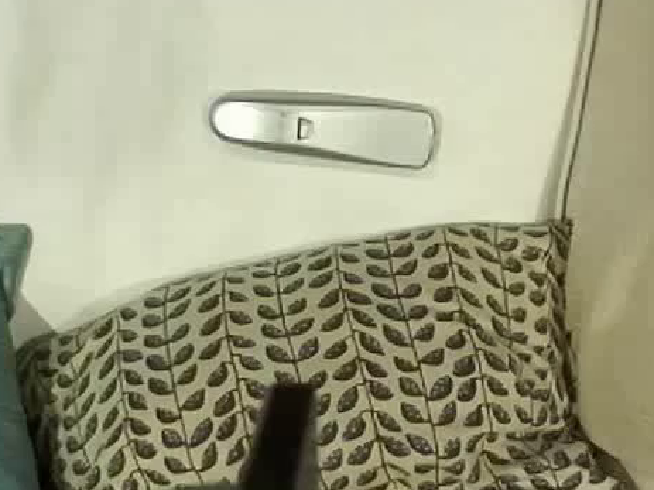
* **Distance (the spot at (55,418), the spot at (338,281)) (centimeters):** 23.5
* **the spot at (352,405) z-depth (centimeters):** 72.1
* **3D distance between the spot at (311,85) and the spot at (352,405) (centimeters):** 24.3
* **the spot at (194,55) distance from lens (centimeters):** 78.0
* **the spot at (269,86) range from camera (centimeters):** 78.7
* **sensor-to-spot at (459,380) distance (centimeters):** 72.9
